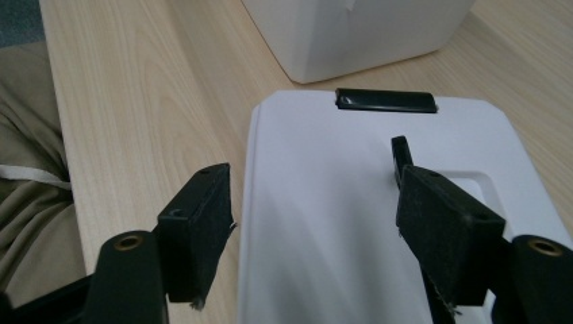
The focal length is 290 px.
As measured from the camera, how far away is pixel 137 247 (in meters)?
0.064

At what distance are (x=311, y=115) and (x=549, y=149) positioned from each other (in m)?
0.198

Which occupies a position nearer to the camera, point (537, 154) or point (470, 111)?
point (470, 111)

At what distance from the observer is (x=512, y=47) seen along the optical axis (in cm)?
29.0

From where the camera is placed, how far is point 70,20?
0.830ft

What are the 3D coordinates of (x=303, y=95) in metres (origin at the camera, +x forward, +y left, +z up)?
(0.196, -0.012, 0.044)

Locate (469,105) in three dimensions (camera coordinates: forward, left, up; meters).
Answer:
(0.200, -0.126, 0.038)

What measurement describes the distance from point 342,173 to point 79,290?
0.435 ft

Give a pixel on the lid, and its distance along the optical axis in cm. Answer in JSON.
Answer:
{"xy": [325, 168], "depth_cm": 16.9}

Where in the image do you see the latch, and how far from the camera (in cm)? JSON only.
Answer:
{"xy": [384, 101], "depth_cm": 19.3}

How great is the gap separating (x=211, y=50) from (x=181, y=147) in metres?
0.098

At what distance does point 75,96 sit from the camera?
0.702 ft

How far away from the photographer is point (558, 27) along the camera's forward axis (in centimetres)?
31.6

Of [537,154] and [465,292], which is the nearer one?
[465,292]

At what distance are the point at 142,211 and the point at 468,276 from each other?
0.554 ft

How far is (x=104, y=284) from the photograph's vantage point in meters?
0.054

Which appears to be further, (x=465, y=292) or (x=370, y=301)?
(x=370, y=301)

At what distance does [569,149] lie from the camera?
0.232 metres

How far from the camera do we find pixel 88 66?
0.229m
